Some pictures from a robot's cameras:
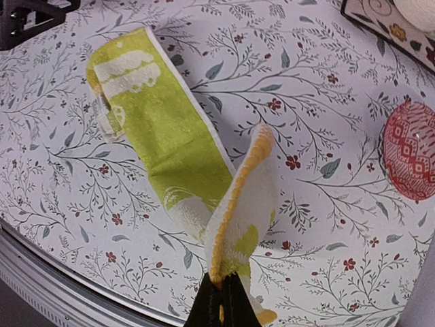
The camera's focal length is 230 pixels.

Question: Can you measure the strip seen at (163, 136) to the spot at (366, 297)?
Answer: ~36.5cm

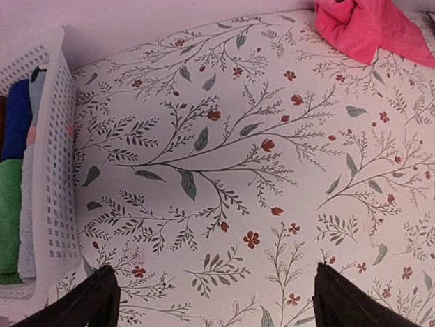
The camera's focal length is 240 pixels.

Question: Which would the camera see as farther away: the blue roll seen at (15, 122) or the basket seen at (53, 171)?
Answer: The blue roll

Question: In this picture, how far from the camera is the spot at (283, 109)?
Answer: ~27.8cm

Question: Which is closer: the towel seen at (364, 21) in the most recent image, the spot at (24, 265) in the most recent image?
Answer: The spot at (24, 265) in the most recent image

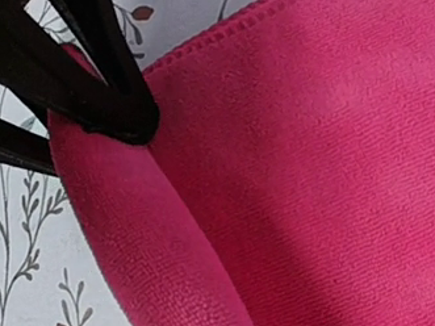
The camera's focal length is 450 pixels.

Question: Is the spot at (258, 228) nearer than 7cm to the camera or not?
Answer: Nope

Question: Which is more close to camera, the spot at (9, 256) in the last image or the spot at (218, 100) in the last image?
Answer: The spot at (218, 100) in the last image

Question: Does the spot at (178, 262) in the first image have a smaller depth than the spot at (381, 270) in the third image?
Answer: Nope

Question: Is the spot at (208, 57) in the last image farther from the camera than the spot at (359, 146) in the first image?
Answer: Nope

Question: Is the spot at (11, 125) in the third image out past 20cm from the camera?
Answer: Nope

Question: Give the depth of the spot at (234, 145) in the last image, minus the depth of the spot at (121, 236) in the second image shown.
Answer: -11.4cm

